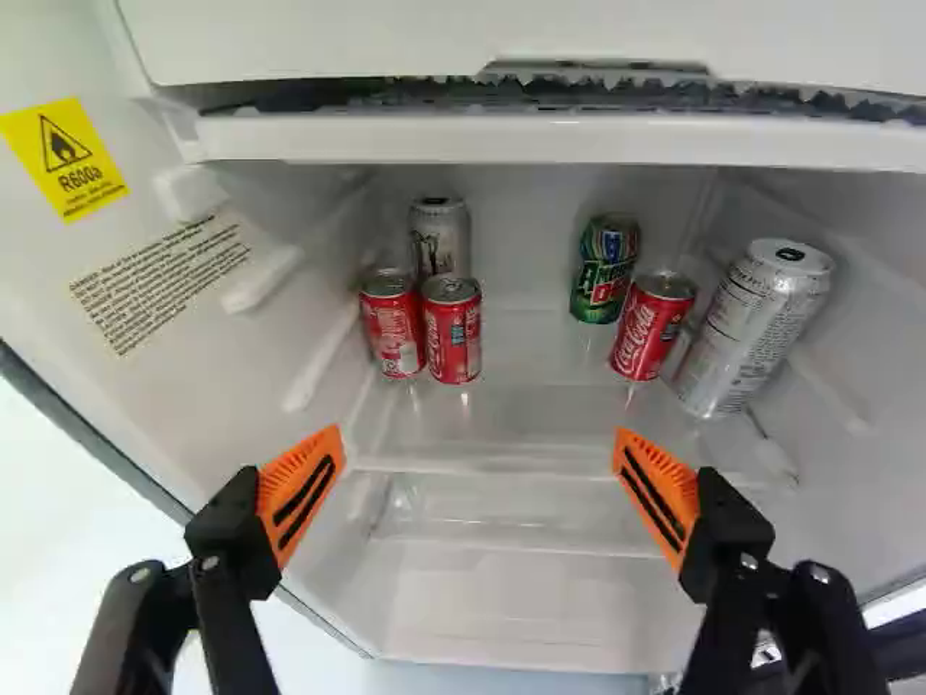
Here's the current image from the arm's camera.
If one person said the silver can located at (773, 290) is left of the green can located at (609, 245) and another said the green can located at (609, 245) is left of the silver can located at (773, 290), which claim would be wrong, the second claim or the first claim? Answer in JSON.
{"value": "the first claim"}
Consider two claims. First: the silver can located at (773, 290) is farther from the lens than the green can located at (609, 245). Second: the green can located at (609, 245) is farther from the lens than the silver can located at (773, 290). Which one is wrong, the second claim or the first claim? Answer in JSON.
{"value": "the first claim"}
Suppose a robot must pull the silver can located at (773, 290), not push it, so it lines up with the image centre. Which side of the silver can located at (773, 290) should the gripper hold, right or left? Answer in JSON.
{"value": "left"}
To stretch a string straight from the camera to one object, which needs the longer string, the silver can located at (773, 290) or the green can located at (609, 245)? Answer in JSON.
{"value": "the green can"}
